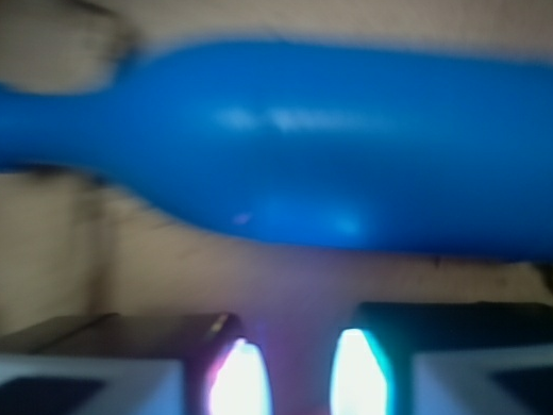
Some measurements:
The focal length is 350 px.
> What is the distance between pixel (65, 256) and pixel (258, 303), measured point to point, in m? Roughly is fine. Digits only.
0.04
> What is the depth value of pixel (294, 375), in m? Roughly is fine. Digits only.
0.08
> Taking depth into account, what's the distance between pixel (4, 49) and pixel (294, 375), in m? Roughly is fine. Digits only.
0.10
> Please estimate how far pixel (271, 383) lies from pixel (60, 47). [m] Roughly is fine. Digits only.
0.09
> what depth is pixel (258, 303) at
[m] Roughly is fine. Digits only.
0.08
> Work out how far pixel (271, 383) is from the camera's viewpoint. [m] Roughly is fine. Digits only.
0.08
